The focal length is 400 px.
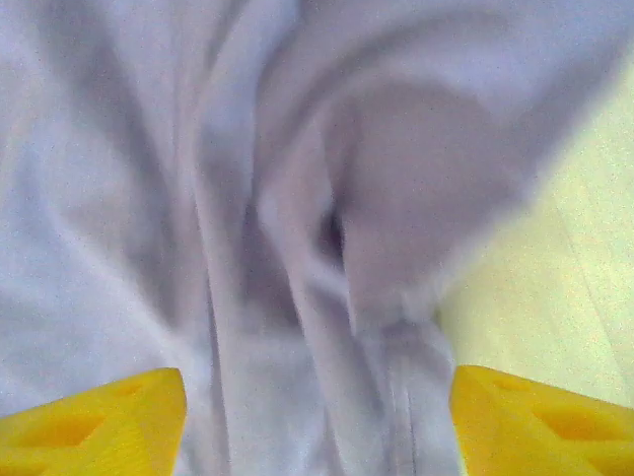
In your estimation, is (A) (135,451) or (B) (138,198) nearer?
(A) (135,451)

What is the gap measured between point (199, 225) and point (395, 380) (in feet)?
0.30

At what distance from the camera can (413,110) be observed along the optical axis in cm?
11.7

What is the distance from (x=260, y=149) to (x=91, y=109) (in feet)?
0.24

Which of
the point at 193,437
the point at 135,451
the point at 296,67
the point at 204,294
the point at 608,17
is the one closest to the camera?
the point at 135,451

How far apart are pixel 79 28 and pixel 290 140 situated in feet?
0.31

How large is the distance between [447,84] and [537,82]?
2.2cm

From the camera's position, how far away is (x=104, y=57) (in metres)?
0.15

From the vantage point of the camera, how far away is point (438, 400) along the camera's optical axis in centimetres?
13.8

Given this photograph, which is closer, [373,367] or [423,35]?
[423,35]

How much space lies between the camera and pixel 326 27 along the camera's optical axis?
0.12m

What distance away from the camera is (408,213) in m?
0.12

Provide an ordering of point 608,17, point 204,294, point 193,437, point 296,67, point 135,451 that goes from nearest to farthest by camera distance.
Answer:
point 135,451
point 608,17
point 296,67
point 204,294
point 193,437

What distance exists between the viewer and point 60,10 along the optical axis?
0.480 feet

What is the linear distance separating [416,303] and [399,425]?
0.05m

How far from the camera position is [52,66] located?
0.15 metres

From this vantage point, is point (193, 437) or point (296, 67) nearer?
point (296, 67)

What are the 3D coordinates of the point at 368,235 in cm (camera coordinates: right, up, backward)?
(1.7, 0.1, -13.0)

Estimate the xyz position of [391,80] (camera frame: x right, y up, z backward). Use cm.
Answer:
(2.2, 4.6, -11.7)

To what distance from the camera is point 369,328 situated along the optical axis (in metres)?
0.14

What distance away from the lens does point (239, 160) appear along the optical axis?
13.8 centimetres

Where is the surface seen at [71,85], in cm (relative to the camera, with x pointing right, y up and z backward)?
(-9.6, 6.0, -15.3)

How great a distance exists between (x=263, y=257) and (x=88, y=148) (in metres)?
0.09
